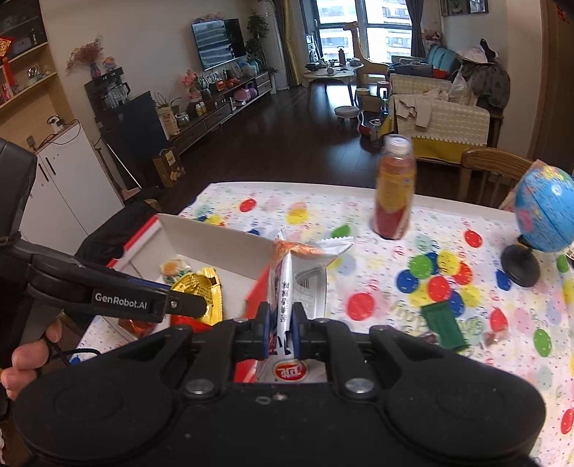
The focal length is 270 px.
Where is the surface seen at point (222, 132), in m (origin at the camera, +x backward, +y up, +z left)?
(-3.085, 1.229, 0.775)

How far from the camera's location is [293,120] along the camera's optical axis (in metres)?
3.02

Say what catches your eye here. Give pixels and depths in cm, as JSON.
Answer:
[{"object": "white snack bag", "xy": [304, 273], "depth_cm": 15.0}]

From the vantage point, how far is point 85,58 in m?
1.39

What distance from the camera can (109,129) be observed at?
5.963 ft

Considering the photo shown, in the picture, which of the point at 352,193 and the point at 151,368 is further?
the point at 352,193

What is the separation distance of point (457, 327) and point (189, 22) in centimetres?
373.8

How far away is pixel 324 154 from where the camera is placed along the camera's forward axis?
228.7 centimetres

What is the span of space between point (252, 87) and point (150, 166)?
7.127 feet

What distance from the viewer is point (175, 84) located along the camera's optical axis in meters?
2.55

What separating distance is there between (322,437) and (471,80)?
2.15m

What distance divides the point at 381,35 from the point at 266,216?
15.296 ft

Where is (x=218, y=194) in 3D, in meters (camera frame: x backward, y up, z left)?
(-0.680, 0.100, 0.174)

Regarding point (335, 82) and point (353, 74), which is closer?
point (353, 74)

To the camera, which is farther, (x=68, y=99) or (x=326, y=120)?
(x=326, y=120)

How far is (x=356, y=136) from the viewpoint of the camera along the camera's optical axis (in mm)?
2498

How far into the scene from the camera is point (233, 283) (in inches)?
18.04

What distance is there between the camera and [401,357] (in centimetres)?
6.6
